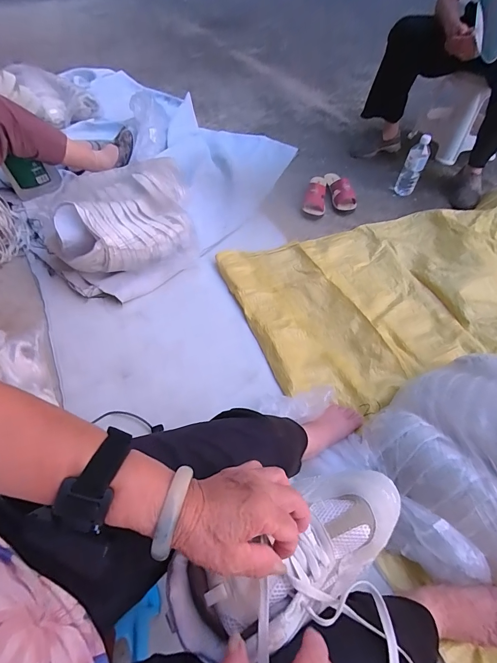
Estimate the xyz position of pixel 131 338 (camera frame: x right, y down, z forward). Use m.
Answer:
(-0.329, 0.019, 0.986)

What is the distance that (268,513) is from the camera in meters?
0.269

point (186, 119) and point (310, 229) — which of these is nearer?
point (310, 229)

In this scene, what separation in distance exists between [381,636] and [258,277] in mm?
888

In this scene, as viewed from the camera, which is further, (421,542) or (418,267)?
(418,267)

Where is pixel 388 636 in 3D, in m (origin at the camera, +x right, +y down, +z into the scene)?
(0.122, 0.264, 0.306)

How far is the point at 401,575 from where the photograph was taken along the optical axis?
64.5 centimetres

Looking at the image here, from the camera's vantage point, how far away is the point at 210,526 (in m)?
0.255

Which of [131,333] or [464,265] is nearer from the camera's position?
[131,333]

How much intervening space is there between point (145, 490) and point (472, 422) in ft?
2.083

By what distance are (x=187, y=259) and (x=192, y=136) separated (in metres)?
0.798

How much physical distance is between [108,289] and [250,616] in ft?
2.923

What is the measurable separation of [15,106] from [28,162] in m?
0.174

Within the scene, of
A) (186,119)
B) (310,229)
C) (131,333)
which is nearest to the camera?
(131,333)

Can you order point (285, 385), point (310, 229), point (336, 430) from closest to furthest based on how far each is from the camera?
point (336, 430) → point (285, 385) → point (310, 229)

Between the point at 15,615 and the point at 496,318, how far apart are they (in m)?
1.134

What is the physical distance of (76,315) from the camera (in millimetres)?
1024

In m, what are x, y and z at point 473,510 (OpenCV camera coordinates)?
(0.369, 0.294, 0.578)

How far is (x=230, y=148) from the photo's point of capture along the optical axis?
5.005ft

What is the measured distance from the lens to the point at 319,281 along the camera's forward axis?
1029 millimetres

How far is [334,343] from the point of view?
93.1 centimetres

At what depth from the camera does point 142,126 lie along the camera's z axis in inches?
54.27

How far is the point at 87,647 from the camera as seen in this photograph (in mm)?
279
